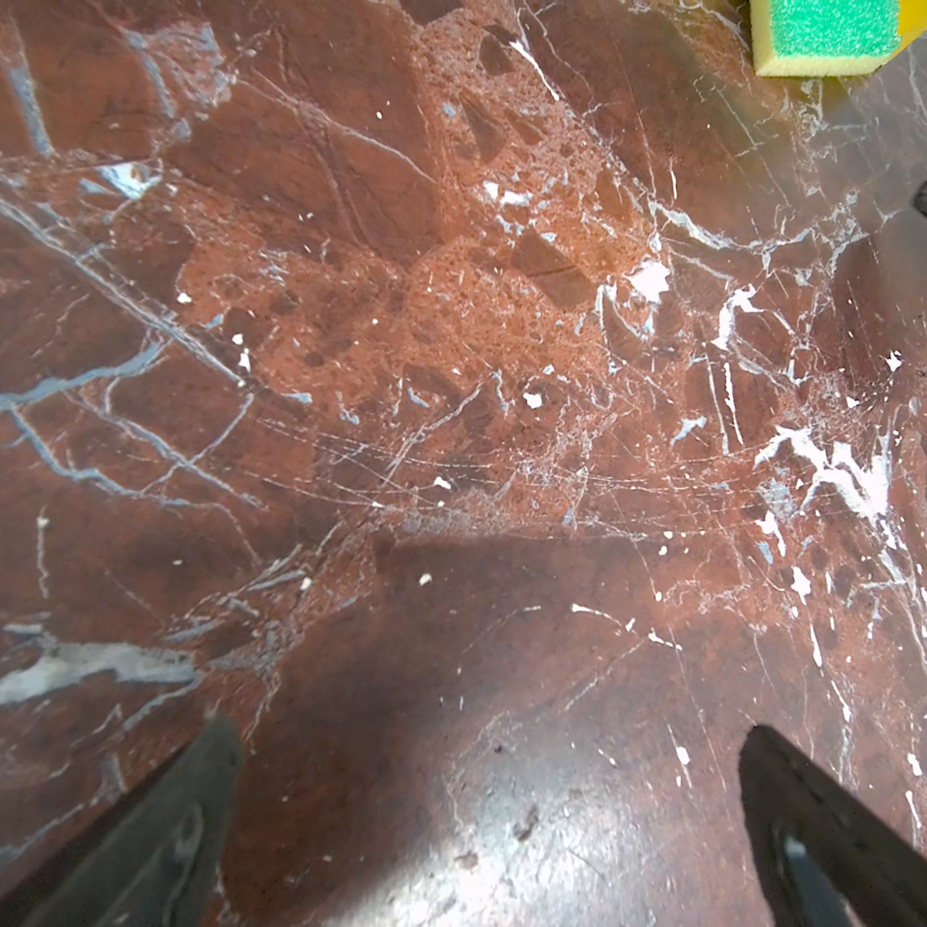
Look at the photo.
[request] How far do I need to slide sideways to line up with the marble near column 419, row 384? (in cm)
[reply] left by 1.9 cm
[request] Shift the hand to face the sponge near column 815, row 36: how much over and up or down? (in cm)
[reply] right by 17.0 cm, up by 15.0 cm
[request] Wrist camera view: which way, up or down, to aim the gripper at the marble near column 419, row 384?
[reply] up
[request] what's the forward distance to the sponge near column 815, row 36 from the fingertips along the gripper's axis
(in cm)
[reply] roughly 26.7 cm
[request] From the tips of the fingers, how far forward along the approach axis is the marble near column 419, row 384? (in cm)
[reply] roughly 8.5 cm
